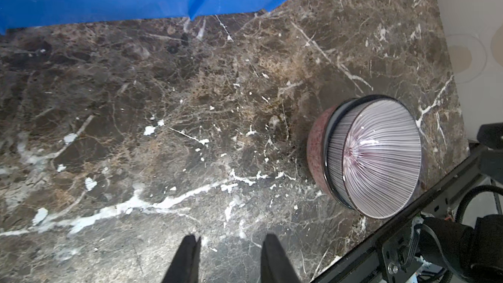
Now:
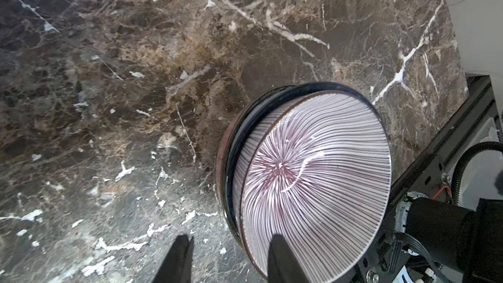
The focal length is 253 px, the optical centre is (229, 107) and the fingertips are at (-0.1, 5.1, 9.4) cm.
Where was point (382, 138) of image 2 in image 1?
[417, 139]
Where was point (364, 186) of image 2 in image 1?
[402, 170]
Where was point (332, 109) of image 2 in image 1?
[387, 115]
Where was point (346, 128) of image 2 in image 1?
[394, 131]
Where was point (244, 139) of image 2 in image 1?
[336, 122]
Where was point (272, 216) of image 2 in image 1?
[345, 180]
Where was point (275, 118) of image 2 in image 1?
[357, 112]
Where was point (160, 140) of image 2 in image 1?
[271, 119]
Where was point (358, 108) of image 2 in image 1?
[405, 115]
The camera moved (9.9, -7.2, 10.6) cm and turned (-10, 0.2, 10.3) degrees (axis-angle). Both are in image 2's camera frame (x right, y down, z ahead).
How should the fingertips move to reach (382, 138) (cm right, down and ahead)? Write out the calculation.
Match in image 1: (417, 139)
Lens distortion: small
Without the rotation = (417, 139) rotated by (10, -0.2, -10.3) degrees = (415, 61)
Parallax in y = 61 - 138 = -77 px
Pixels from centre = 61 - 107 = -46 px
Depth = (focal length · move down - pixels from centre · move ahead) / parallax = (253 · (-7.2) - (-46) · 10.6) / (-77) = (-1821.6 - (-487.6)) / (-77) = -1334 / (-77) = 17.3 cm
Right of the camera = (x - centre x) · depth / focal length = (382 - 229) · 17.3 / 253 = 10.5 cm
Down from the camera = (y - centre y) · depth / focal length = (138 - 107) · 17.3 / 253 = 2.1 cm
From the fingertips = (right, down, depth) - fingertips = (10.5, 2.1, 17.3) - (-0.1, 5.1, 9.4) = (10.6, -3.0, 7.9) cm
Between the fingers? no
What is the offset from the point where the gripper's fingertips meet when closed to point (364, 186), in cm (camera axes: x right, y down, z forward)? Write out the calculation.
Match in image 1: (402, 170)
Lens distortion: small
Without the rotation = (402, 170) rotated by (10, -0.2, -10.3) degrees = (402, 94)
Parallax in y = 94 - 186 = -92 px
Pixels from centre = 94 - 107 = -13 px
Depth = (focal length · move down - pixels from centre · move ahead) / parallax = (253 · (-7.2) - (-13) · 10.6) / (-92) = (-1821.6 - (-137.8)) / (-92) = -1683.8 / (-92) = 18.3 cm
Right of the camera ≈ 9.8 cm
Down from the camera ≈ 5.3 cm
From the fingertips = (right, down, depth) - fingertips = (9.8, 5.3, 18.3) - (-0.1, 5.1, 9.4) = (9.9, 0.2, 8.9) cm
Between the fingers? no
